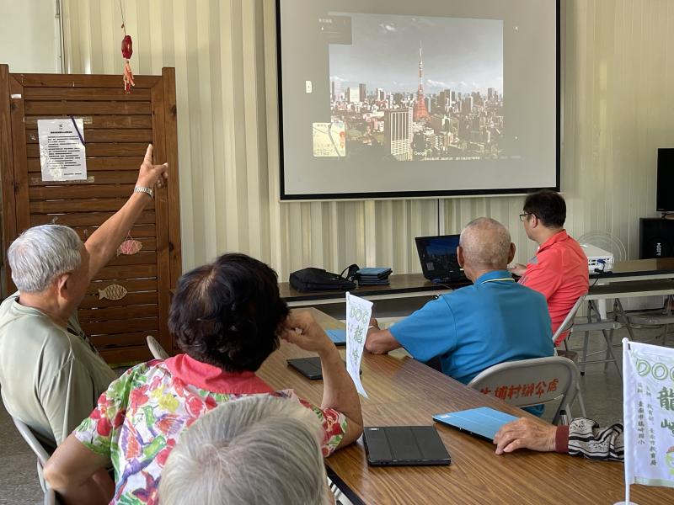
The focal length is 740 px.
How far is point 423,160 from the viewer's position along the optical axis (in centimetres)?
632

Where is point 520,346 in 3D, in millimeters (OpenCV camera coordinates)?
(647, 332, 2600)

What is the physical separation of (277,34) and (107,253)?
10.7 ft

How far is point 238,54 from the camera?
577 centimetres

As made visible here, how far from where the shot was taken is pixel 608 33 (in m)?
6.98

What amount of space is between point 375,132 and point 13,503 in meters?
4.00

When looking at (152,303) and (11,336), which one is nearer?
(11,336)

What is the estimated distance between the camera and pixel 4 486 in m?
3.44

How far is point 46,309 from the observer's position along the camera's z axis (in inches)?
89.6

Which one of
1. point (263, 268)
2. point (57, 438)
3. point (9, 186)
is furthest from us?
point (9, 186)

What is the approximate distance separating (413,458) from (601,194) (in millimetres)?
5997

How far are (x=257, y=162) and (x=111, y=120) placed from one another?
1.24 metres

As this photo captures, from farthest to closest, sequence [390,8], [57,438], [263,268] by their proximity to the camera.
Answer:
[390,8] > [57,438] > [263,268]

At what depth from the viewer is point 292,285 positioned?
15.7 ft

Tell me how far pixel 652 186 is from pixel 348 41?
3518 mm

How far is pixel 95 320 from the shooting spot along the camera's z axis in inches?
202

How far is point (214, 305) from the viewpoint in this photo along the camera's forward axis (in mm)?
1496

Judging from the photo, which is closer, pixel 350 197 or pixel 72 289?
pixel 72 289

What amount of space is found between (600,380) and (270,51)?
347cm

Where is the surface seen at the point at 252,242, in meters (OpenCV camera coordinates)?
(-0.69, -0.08, 5.98)

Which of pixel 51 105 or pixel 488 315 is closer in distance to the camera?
pixel 488 315

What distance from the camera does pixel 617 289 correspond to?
5.32 metres

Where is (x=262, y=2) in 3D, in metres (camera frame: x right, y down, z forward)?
(-0.59, -1.98, 5.82)
